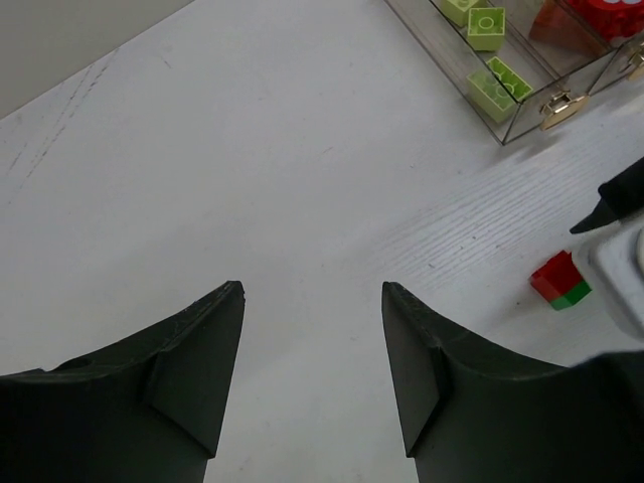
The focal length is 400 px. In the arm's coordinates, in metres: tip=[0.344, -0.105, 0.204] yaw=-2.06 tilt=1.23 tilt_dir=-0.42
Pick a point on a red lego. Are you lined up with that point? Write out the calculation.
Red lego: at (614, 19)
Where the gripper would land if it went straight down: (364, 339)
Offset right in the image ≈ 0.214 m
Offset up in the image ≈ 0.234 m
Image right, in the arm's axes = (cos(yaw), sin(yaw)) = (cos(-2.06), sin(-2.06)) = (-0.470, -0.883)
Image up, in the arm's axes = (-sin(yaw), cos(yaw)) = (0.883, -0.470)
Move = offset right · image right + offset up · image up = 0.214 · (-0.470, -0.883) + 0.234 · (0.883, -0.470) = (0.106, -0.299) m
Target = tip + move = (0.344, -0.105) + (0.106, -0.299) = (0.450, -0.404) m
Length of the move = √(0.106² + (-0.299)²) = 0.317 m
Lined up (within 0.02 m)? 0.317 ≥ 0.02, so no
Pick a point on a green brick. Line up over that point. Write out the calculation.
Green brick: at (486, 22)
Where the gripper would land if it went straight down: (364, 339)
Offset right in the image ≈ 0.129 m
Offset up in the image ≈ 0.281 m
Image right, in the arm's axes = (cos(yaw), sin(yaw)) = (cos(-2.06), sin(-2.06)) = (-0.470, -0.883)
Image up, in the arm's axes = (-sin(yaw), cos(yaw)) = (0.883, -0.470)
Move = offset right · image right + offset up · image up = 0.129 · (-0.470, -0.883) + 0.281 · (0.883, -0.470) = (0.187, -0.246) m
Target = tip + move = (0.344, -0.105) + (0.187, -0.246) = (0.531, -0.351) m
Length of the move = √(0.187² + (-0.246)²) = 0.309 m
Lined up before the move (within 0.02 m)? 0.309 ≥ 0.02, so no
